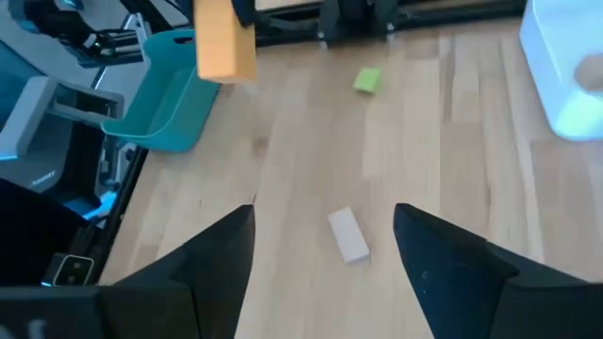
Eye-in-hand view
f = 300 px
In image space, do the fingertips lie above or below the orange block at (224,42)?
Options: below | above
below

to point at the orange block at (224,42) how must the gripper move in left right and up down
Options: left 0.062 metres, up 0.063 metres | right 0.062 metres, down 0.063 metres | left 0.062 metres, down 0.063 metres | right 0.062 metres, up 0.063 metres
left 0.062 metres, up 0.063 metres

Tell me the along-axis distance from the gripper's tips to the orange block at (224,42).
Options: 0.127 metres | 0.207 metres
0.127 metres

